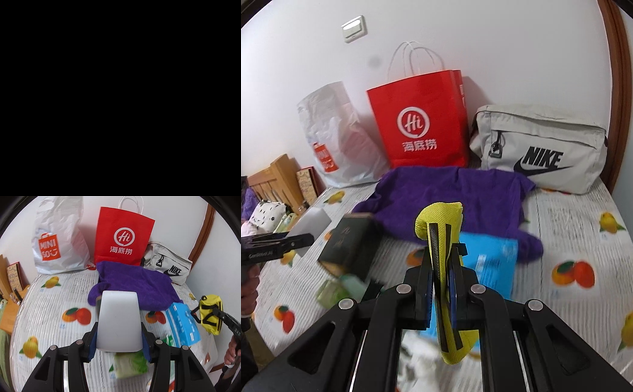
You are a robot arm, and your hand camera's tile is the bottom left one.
<question>Between the green tissue pack at pixel (x=130, y=365) and the red paper bag at pixel (x=123, y=239), which is at greater depth?</question>
<answer>Out of the green tissue pack at pixel (x=130, y=365) and the red paper bag at pixel (x=123, y=239), the one further from the camera is the red paper bag.</answer>
<question>From this vantage point, how far off is the blue packet at pixel (x=182, y=324)? A rough figure will do.</question>
<answer>The camera sees the blue packet at pixel (x=182, y=324) at a depth of 22 cm.</answer>
<question>Does the white Miniso bag at pixel (x=58, y=241) or the white foam block at pixel (x=118, y=321) sit farther from the camera?</question>
<answer>Between the white Miniso bag at pixel (x=58, y=241) and the white foam block at pixel (x=118, y=321), the greater distance from the camera belongs to the white Miniso bag.</answer>
<question>will need to grip the white foam block at pixel (x=118, y=321), how wide is it
A rough figure will do.</question>
<answer>The estimated width of the white foam block at pixel (x=118, y=321) is 5 cm.</answer>
<question>Please tell me the depth of the purple towel at pixel (x=135, y=285) as seen from the camera. A rough figure will do.</question>
<answer>The purple towel at pixel (x=135, y=285) has a depth from the camera of 36 cm.</answer>
<question>Depth check: which is nearer the camera, the grey Nike bag at pixel (x=167, y=264) or the fruit-print bedsheet at pixel (x=49, y=310)?</question>
<answer>Weighing the grey Nike bag at pixel (x=167, y=264) against the fruit-print bedsheet at pixel (x=49, y=310) for camera distance, the nearer is the fruit-print bedsheet.</answer>
